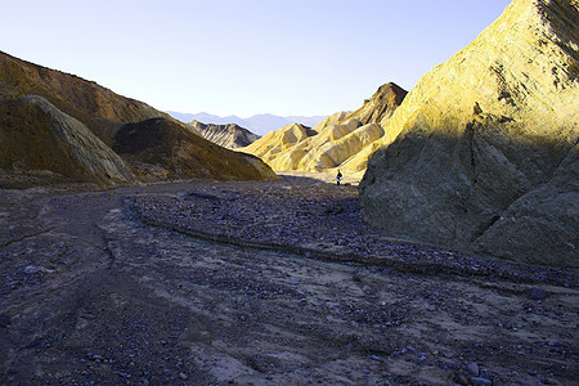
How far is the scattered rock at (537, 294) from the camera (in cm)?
631.6
